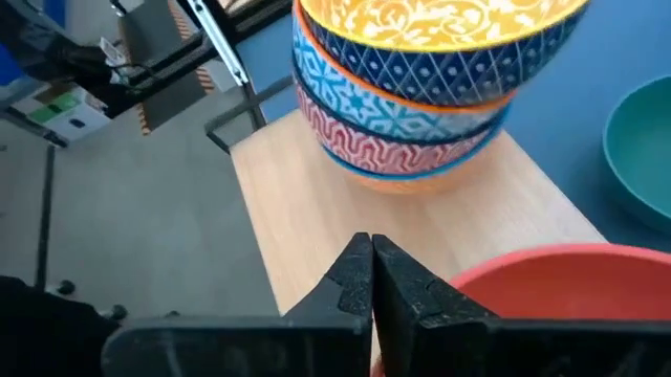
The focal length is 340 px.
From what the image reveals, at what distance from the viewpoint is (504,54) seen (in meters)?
0.109

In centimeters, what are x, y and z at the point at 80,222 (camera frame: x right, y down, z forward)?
(-135.9, 16.9, 175.4)

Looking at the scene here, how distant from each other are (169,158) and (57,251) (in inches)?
29.43

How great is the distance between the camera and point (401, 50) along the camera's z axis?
4.29 inches

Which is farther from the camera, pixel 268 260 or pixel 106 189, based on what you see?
pixel 106 189

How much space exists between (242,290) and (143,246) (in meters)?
0.624

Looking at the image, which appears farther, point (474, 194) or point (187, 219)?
point (187, 219)

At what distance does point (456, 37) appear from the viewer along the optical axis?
0.181 metres

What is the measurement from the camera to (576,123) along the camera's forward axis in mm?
373

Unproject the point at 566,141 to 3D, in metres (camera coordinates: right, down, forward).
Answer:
(0.249, -0.053, 0.368)

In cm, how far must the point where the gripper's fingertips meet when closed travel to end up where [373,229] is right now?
12.4

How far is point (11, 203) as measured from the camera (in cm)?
199.3

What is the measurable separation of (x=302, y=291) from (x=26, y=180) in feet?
8.595

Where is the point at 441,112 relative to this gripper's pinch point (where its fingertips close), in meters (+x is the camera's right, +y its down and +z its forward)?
(0.029, -0.049, 0.021)

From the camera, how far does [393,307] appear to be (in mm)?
72

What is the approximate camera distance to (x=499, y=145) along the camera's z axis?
0.766ft

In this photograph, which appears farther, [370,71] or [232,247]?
[232,247]

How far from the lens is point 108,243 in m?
1.620

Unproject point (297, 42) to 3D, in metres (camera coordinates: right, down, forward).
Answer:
(-0.019, -0.066, 0.151)

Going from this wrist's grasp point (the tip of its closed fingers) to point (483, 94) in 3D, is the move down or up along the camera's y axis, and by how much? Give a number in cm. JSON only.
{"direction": "up", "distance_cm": 5.4}

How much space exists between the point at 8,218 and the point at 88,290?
0.931 metres

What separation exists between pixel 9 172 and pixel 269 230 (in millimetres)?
2762

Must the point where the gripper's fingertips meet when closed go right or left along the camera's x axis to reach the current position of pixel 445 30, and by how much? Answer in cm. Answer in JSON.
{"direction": "right", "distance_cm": 4.7}

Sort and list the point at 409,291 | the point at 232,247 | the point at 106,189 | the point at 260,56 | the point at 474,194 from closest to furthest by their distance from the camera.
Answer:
the point at 409,291 → the point at 474,194 → the point at 260,56 → the point at 232,247 → the point at 106,189

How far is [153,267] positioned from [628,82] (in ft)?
5.351

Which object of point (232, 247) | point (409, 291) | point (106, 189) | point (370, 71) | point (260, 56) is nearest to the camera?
point (409, 291)

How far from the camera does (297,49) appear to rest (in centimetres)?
15.4
